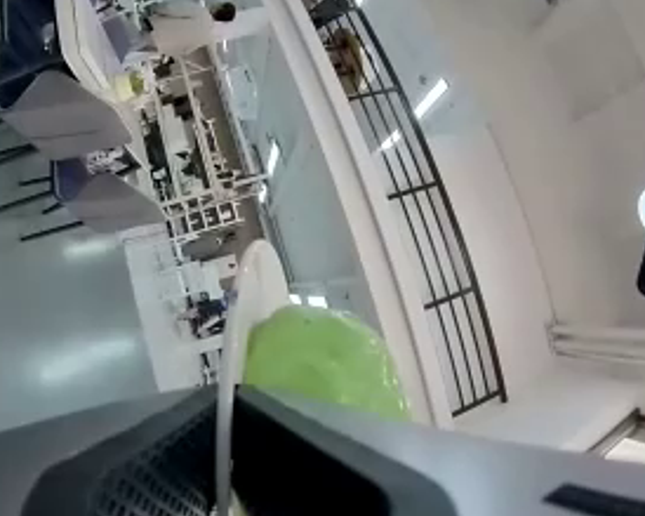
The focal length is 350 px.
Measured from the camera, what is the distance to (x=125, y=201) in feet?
4.142

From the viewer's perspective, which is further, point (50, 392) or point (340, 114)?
point (340, 114)

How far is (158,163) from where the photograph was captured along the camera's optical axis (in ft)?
16.661

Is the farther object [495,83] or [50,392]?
[495,83]

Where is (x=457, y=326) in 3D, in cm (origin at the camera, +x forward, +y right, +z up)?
(407.4, 152.4, -76.9)

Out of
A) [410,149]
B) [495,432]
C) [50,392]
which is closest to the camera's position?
[50,392]

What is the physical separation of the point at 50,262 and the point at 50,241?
0.142 m

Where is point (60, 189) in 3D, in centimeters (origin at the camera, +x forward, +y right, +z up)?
(115.7, -104.5, 26.1)

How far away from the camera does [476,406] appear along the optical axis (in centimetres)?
407.0

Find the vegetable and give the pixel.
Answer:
(321,354)

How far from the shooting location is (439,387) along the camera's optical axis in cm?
368.3

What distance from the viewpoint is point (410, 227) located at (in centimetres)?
406.0

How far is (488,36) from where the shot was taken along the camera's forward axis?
458.1 cm

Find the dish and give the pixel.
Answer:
(238, 371)

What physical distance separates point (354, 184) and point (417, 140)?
1098 millimetres

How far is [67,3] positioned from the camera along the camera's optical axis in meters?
0.801

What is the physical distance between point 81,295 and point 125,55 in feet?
5.404

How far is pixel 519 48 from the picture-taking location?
450.4 centimetres

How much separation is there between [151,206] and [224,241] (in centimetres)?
555.9
